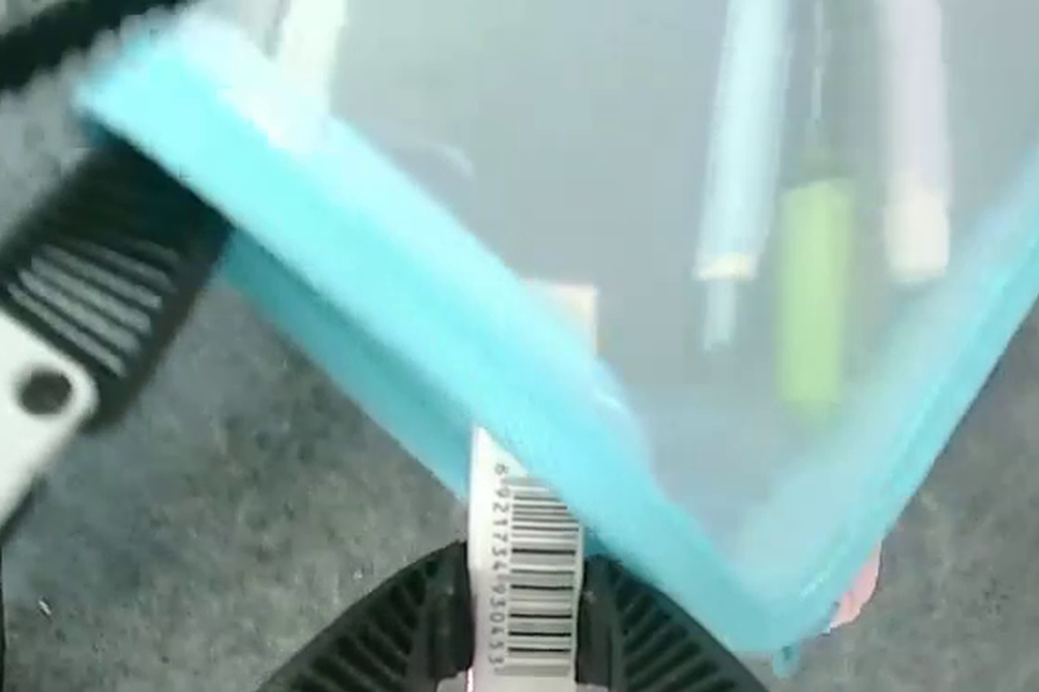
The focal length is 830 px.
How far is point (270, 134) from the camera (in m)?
0.120
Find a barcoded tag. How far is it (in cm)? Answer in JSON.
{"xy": [524, 639], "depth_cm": 12.7}
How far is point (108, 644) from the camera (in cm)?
24.9
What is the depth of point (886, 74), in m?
0.209
